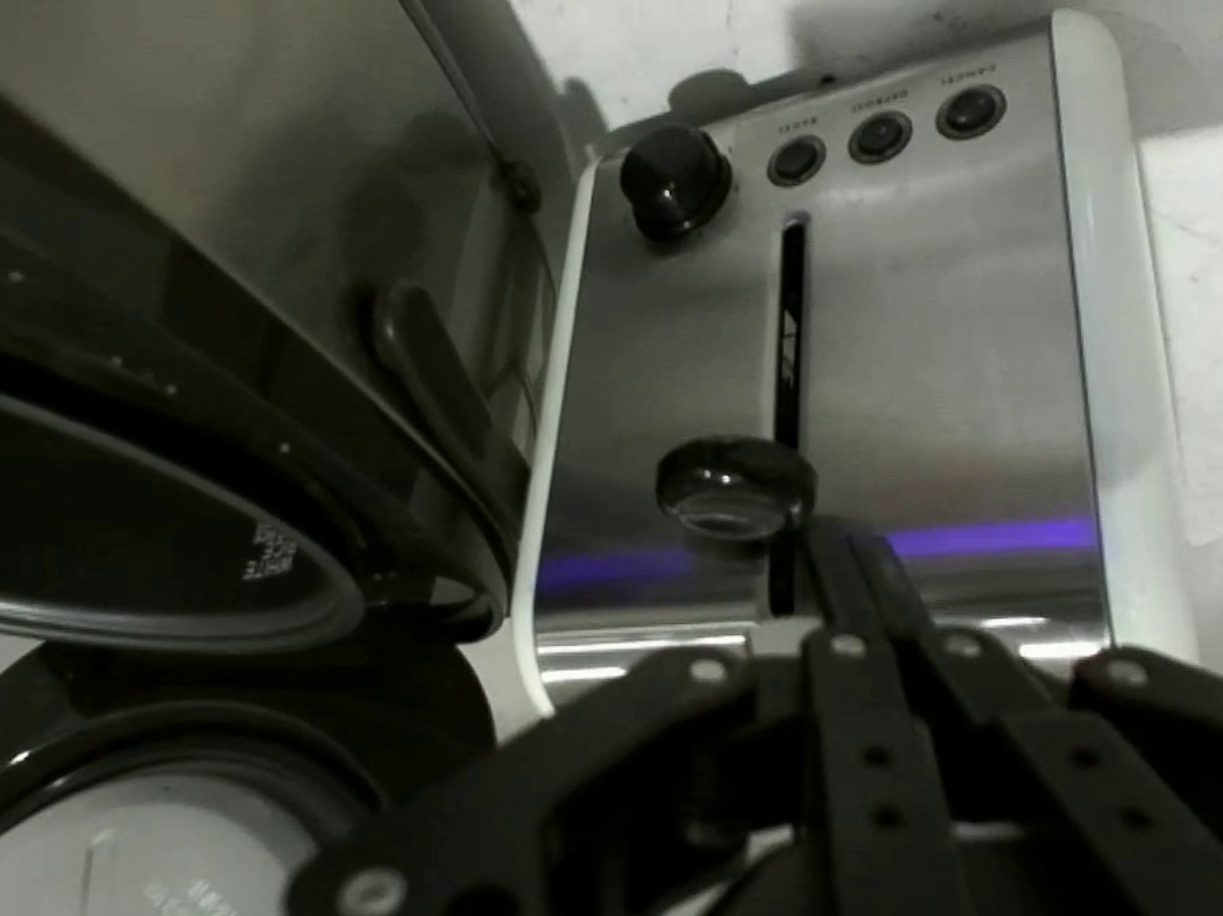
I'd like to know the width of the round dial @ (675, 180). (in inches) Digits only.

1.1

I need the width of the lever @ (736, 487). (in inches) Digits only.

1.3

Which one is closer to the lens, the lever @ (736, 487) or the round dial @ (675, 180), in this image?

lever

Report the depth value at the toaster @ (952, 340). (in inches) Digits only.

8.7

